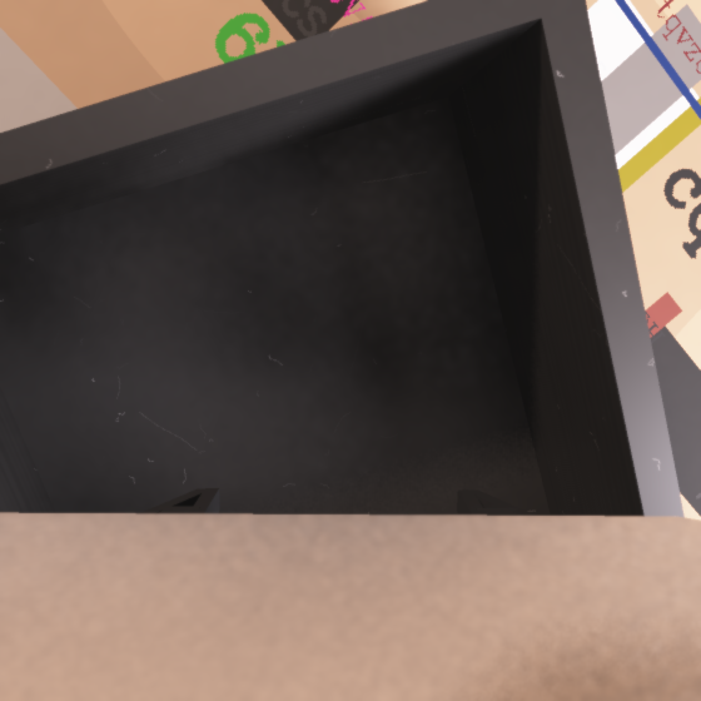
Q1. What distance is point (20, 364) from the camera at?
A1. 0.153 meters

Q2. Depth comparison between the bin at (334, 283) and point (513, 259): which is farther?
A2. the bin at (334, 283)

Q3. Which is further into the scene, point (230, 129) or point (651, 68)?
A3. point (651, 68)

